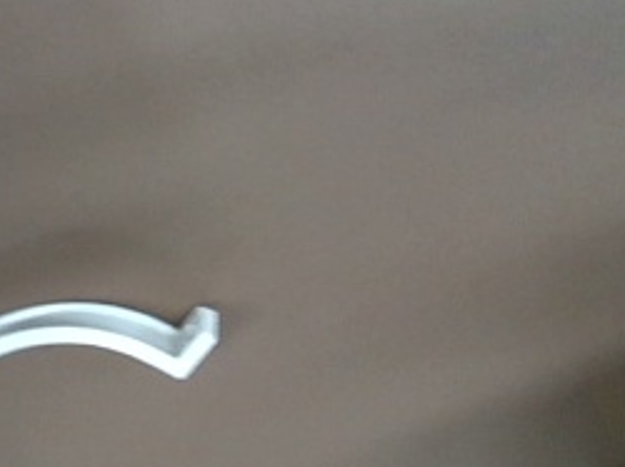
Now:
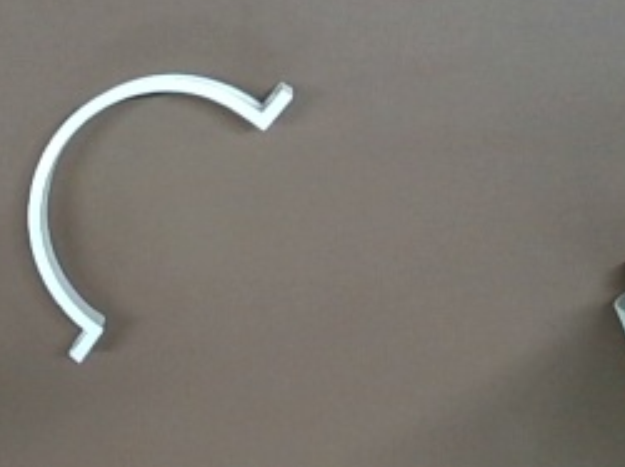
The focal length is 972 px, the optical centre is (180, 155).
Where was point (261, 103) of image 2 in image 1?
[179, 333]
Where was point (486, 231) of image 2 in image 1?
[468, 448]
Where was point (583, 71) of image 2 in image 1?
[586, 256]
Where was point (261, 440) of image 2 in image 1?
out of view
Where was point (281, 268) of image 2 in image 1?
out of view
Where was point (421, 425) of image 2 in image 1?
out of view
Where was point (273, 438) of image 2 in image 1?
out of view
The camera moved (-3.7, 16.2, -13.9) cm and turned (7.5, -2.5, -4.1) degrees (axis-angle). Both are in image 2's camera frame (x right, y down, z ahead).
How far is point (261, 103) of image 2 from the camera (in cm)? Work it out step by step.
Match in image 1: (179, 333)
Lens distortion: small
Without the rotation = (179, 333) rotated by (-7.5, 2.5, 4.1) degrees = (204, 470)
Parallax in y = 470 - 103 = 367 px
Pixels from centre = 470 - 155 = 315 px
Depth = (focal length * move down - pixels from centre * move ahead) / parallax = (972 * 16.2 - 315 * (-13.9)) / 367 = (15746.4 - (-4378.5)) / 367 = 20124.9 / 367 = 54.8 cm
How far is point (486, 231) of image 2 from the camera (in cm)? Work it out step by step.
Match in image 1: (468, 448)
Lens distortion: small
Without the rotation = (468, 448) rotated by (-7.5, 2.5, 4.1) degrees = (503, 622)
Parallax in y = 622 - 231 = 391 px
Pixels from centre = 622 - 155 = 467 px
Depth = (focal length * move down - pixels from centre * move ahead) / parallax = (972 * 16.2 - 467 * (-13.9)) / 391 = (15746.4 - (-6491.3)) / 391 = 22237.7 / 391 = 56.9 cm
